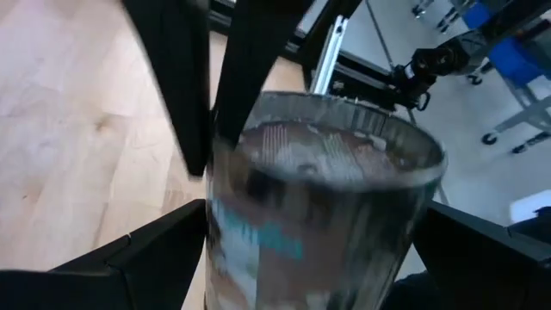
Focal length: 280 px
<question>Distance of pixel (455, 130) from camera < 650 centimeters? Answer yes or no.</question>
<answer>Yes</answer>
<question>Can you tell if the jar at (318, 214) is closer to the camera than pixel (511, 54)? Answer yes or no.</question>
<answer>Yes</answer>
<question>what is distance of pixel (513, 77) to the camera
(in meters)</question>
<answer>2.923 meters</answer>
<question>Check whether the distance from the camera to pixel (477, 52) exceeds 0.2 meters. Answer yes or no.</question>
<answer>Yes</answer>
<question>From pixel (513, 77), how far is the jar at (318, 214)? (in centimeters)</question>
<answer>389.3 centimeters</answer>
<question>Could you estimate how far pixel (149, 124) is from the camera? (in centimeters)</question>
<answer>30.3 centimeters</answer>
